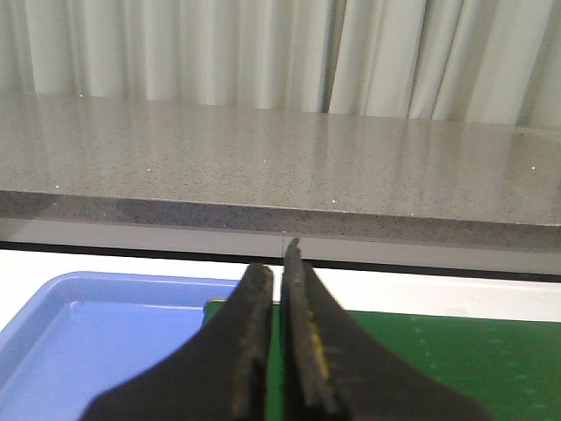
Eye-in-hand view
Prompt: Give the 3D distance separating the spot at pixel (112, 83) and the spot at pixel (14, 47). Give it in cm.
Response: 26.4 cm

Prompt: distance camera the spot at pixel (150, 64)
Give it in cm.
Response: 112.2 cm

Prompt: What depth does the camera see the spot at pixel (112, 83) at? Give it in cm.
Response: 116.4 cm

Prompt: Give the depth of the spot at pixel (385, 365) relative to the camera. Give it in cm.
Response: 7.1 cm

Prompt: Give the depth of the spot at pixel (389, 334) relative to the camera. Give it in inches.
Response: 16.2 in

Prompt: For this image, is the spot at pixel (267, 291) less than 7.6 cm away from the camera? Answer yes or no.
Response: No

